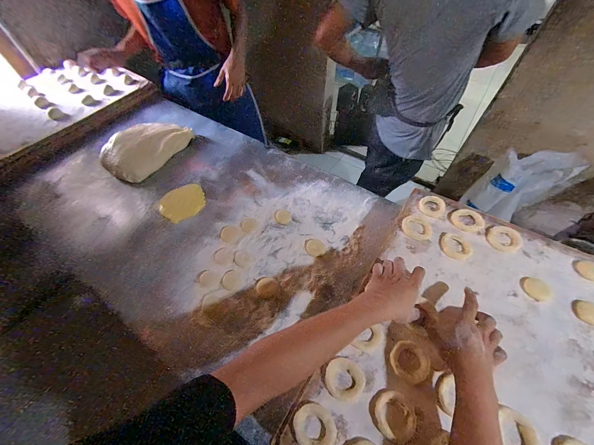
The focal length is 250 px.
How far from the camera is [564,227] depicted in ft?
4.657

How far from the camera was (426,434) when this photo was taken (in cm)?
36.7

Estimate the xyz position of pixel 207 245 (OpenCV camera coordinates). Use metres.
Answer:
(-0.234, 0.059, 0.659)

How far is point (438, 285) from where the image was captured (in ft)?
1.657

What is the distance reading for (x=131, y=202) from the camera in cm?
74.9

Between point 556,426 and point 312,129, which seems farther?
point 312,129

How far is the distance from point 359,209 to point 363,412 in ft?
1.563

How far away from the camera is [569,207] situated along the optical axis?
139.0 centimetres

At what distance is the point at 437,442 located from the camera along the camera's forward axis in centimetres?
36.2

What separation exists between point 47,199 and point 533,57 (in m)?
2.058

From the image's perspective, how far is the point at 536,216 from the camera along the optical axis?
1515mm

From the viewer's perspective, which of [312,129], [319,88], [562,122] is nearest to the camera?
[562,122]

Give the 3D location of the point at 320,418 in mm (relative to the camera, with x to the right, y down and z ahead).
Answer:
(37, 301, 389)

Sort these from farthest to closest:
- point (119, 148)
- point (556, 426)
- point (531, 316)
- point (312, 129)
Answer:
1. point (312, 129)
2. point (119, 148)
3. point (531, 316)
4. point (556, 426)

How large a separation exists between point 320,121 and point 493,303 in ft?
6.367

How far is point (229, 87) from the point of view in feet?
3.350

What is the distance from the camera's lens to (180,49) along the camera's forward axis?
1.077m

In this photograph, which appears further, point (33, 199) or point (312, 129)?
point (312, 129)

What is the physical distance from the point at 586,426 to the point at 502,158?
1.204 metres

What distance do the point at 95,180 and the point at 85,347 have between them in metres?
0.644

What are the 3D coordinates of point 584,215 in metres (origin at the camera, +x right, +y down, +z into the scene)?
(1.519, -0.035, 1.342)

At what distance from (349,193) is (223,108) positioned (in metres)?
0.739

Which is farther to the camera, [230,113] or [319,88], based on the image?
[319,88]
